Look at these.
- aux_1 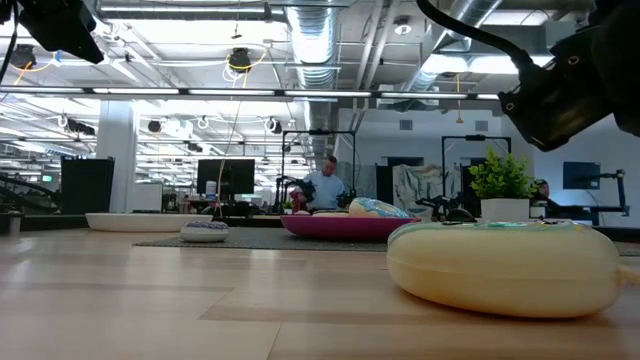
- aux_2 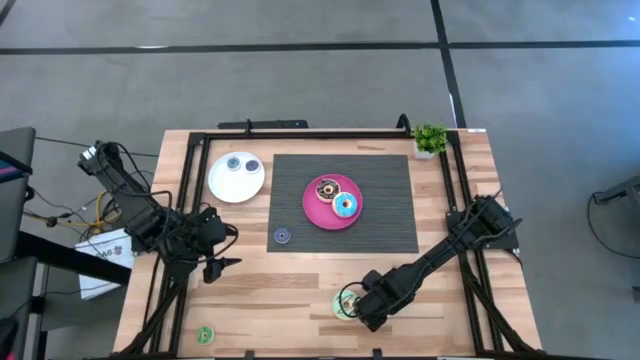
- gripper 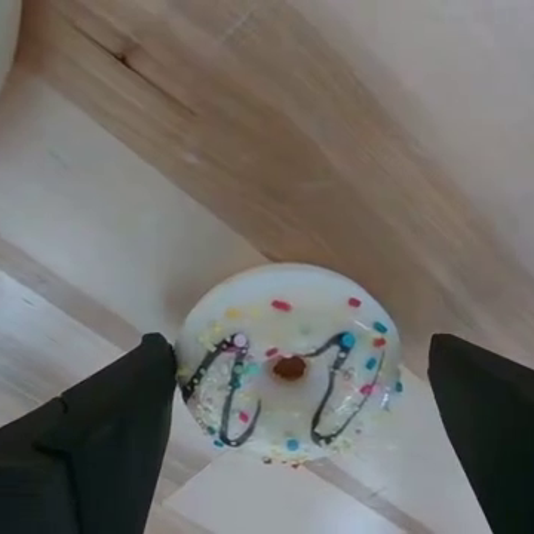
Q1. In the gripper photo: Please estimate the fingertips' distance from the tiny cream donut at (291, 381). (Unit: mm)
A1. around 8 millimeters

